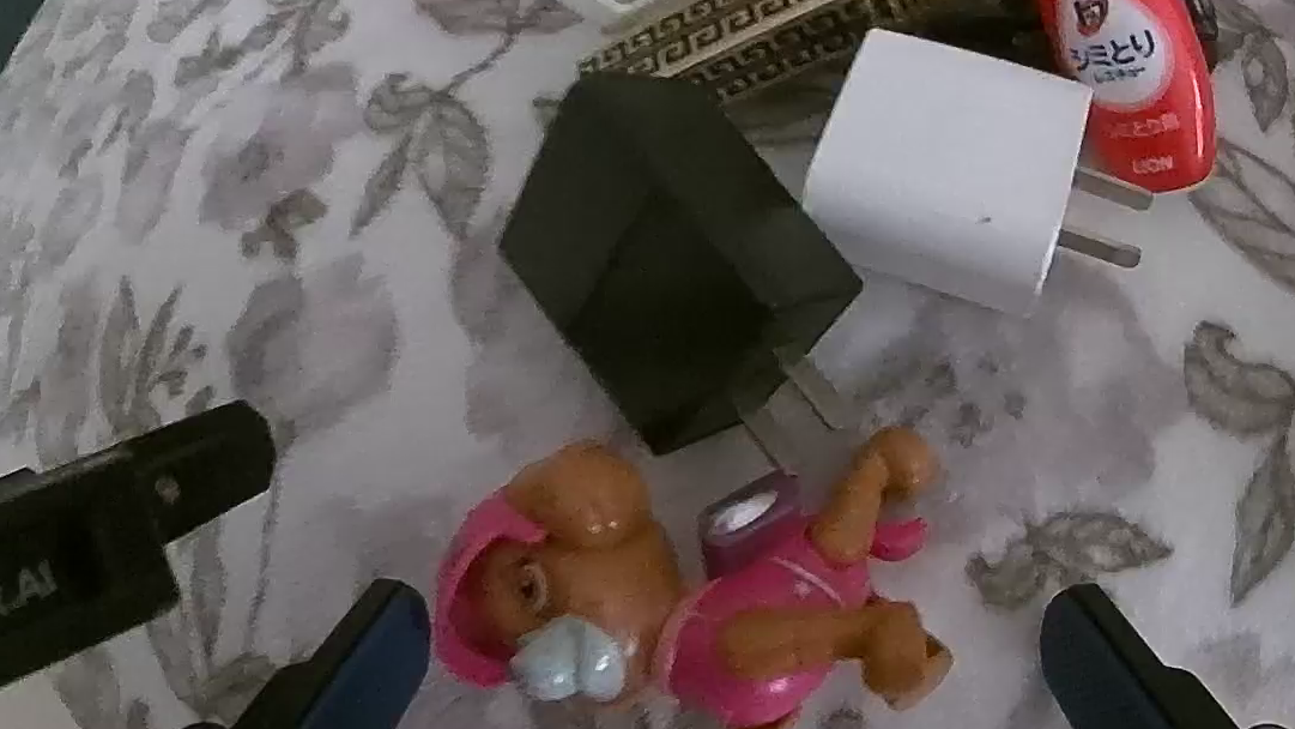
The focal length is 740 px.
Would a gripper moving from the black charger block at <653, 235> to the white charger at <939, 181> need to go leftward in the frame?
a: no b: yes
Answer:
a
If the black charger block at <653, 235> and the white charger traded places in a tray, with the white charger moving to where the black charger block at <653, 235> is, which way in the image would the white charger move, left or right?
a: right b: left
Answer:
b
